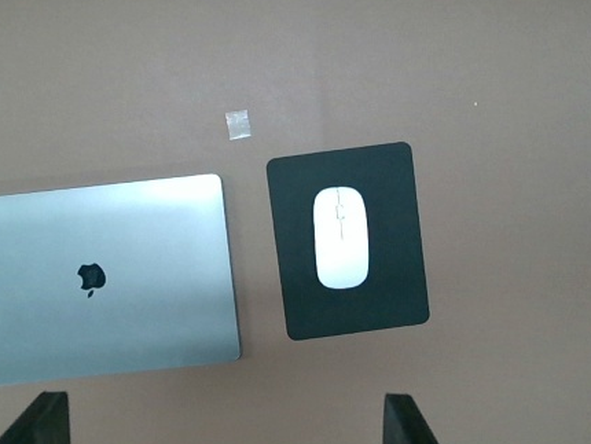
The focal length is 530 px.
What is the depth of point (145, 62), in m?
0.590
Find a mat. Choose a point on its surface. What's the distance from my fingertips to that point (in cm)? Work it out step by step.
Where the fingertips would meet: at (227, 406), depth ~ 16.4 cm
Mat: at (396, 296), depth ~ 60.5 cm
Forward = object depth - fingertip depth = 60.5 - 16.4 = 44.1 cm
Right of the fingertips ~ 16.4 cm
Down from the fingertips ~ 4.1 cm
Distance = sqrt(forward**2 + right**2 + down**2) = sqrt(44.1**2 + 16.4**2 + 4.1**2) = 47.2 cm
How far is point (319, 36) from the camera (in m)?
0.589
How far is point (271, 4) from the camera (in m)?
0.587
